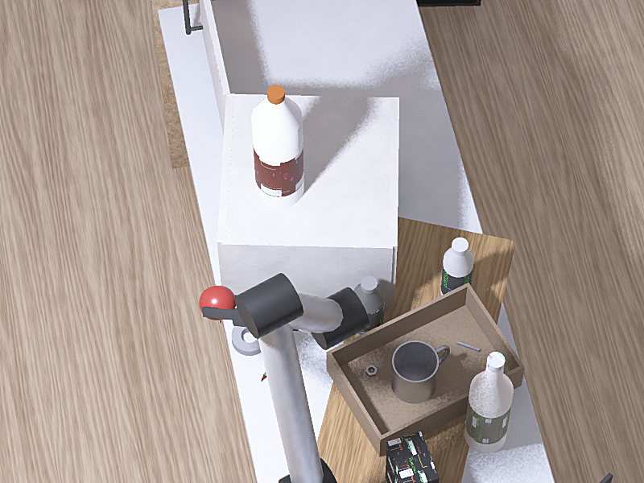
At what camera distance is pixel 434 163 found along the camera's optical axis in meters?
4.164

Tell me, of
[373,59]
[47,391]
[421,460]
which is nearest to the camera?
[421,460]

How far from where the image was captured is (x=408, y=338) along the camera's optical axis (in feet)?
13.022

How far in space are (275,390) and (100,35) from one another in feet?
6.130

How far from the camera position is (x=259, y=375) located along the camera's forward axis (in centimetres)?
393.6

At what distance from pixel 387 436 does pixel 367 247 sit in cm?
33.9

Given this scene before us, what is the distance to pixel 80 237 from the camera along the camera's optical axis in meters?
4.790

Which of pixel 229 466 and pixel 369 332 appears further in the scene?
pixel 229 466

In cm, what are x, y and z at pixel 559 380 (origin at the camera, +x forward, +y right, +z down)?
(460.6, 51.3, 30.0)

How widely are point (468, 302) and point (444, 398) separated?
194 millimetres

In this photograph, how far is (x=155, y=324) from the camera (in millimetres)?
4680

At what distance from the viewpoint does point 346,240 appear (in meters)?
3.819

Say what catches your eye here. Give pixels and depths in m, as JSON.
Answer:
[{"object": "mug", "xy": [416, 370], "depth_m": 3.931}]

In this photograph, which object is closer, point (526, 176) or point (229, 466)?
point (229, 466)

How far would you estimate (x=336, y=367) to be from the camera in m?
3.859

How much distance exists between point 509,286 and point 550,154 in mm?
362

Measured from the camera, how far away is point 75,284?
473.0 cm

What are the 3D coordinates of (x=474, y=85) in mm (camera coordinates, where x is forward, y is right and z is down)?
(4990, 357, -365)
